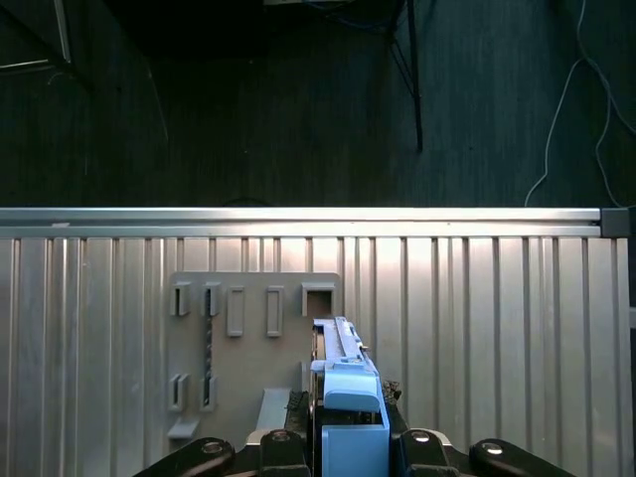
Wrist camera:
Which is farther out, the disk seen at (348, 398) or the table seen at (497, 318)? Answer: the table
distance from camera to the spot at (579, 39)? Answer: about 135.1 cm
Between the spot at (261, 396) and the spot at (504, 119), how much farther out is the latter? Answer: about 85.0 cm
